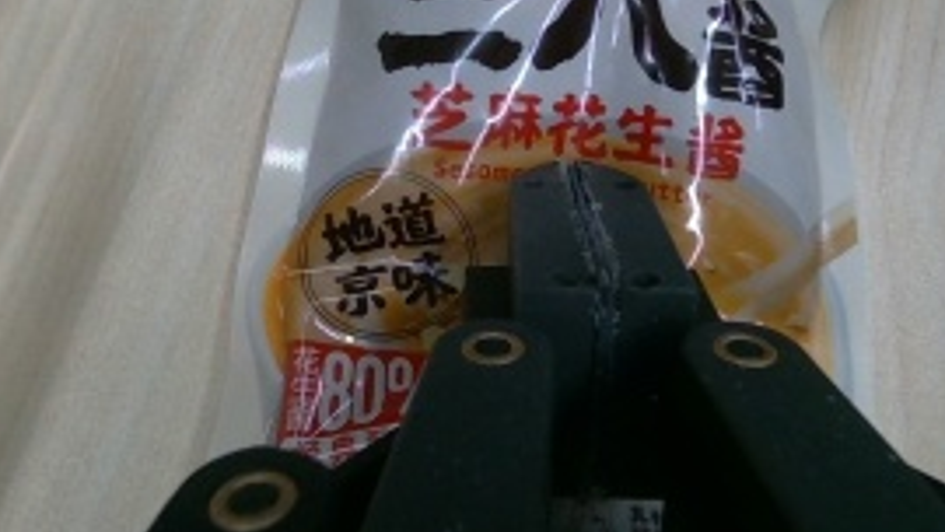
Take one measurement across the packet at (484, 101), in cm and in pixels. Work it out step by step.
Physical size ≈ 9.1 cm
Edges: (281, 86), (843, 129)
Apparent size = √((843 − 281)² + (129 − 86)²) = 564 px
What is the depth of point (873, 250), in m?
0.121
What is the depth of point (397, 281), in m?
0.096
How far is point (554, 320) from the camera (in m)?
0.071
